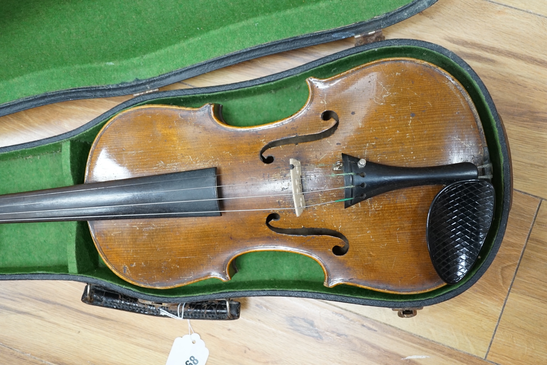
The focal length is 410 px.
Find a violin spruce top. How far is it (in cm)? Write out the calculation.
Location: (293, 181)
Endpoints: (91, 222), (484, 145)
Span in the image = √((484 − 91)² + (222 − 145)²) = 400 px
Real span ≈ 35.0 cm
Distance = focal length × real span ÷ span in the image = 410 × 35.0 ÷ 400 = 35.9 cm
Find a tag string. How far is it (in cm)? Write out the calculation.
Location: (178, 315)
Endpoints: (159, 308), (194, 332)
Span in the image = √((194 − 159)² + (332 − 308)²) = 42 px
Real span ≈ 4.3 cm
Distance = focal length × real span ÷ span in the image = 410 × 4.3 ÷ 42 = 42.0 cm
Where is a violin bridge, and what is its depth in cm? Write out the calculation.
Location: (297, 186)
Endpoints: (294, 158), (299, 215)
Span in the image = √((299 − 294)² + (215 − 158)²) = 57 px
Real span ≈ 4.8 cm
Distance = focal length × real span ÷ span in the image = 410 × 4.8 ÷ 57 = 34.5 cm
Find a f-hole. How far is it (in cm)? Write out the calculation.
Location: (310, 232)
Endpoints: (266, 220), (349, 246)
Span in the image = √((349 − 266)² + (246 − 220)²) = 87 px
Real span ≈ 7.7 cm
Distance = focal length × real span ÷ span in the image = 410 × 7.7 ÷ 87 = 36.3 cm
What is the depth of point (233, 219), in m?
0.373
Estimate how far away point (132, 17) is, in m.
0.400
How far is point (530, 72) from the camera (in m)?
0.413
